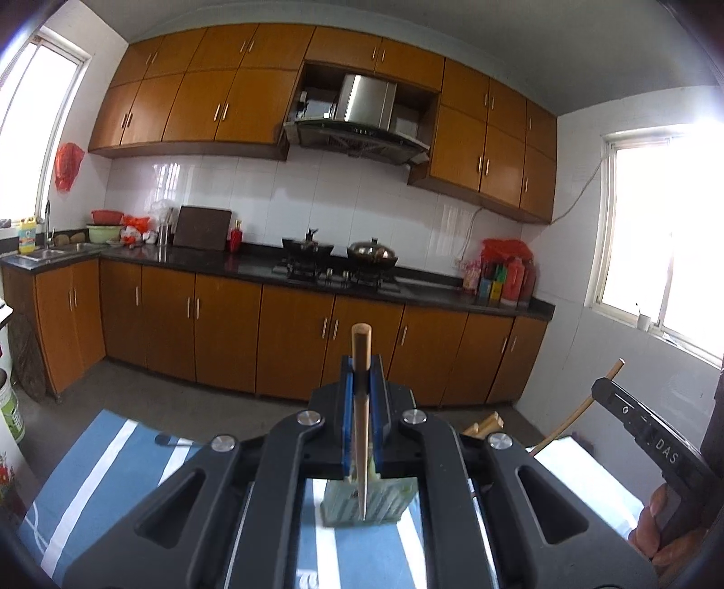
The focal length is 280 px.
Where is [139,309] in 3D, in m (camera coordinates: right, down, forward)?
(-1.282, 0.078, 1.233)

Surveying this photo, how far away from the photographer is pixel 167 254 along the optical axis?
4.518 feet

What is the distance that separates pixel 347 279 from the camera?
1.546 m

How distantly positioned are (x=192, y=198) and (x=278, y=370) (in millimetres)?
1366

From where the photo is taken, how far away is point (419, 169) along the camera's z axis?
1.681 m

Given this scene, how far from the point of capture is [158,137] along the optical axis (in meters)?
1.188

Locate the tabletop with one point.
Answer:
[113, 462]

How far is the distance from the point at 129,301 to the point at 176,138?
3.334 feet

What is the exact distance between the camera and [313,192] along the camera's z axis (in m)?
1.796

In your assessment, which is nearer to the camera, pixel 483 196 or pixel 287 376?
pixel 287 376

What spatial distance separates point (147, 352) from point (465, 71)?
9.141 ft

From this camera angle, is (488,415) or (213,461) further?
(488,415)

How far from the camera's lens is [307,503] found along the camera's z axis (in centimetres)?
35.1

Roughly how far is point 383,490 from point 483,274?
1.970 metres

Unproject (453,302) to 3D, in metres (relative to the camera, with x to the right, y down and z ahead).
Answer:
(0.539, 0.041, 1.562)

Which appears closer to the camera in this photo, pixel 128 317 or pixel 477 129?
pixel 128 317

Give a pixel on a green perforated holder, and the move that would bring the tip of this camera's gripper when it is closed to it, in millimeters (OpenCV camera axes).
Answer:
[373, 501], offset (17, 244, 173)

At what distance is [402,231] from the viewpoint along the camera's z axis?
1.951m

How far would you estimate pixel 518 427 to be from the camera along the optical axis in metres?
1.580
